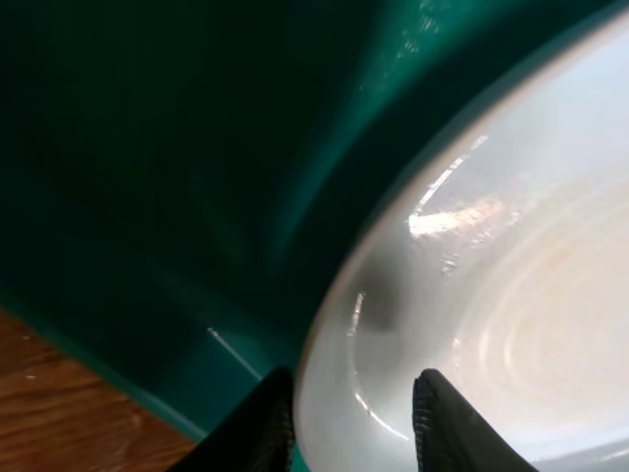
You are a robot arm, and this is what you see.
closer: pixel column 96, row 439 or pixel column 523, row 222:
pixel column 523, row 222
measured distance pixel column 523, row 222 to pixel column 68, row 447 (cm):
14.6
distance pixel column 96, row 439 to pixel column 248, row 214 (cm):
9.7
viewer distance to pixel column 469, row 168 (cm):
8.3
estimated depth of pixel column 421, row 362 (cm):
11.3
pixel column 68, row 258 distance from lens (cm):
8.2
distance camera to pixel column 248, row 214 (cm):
8.7
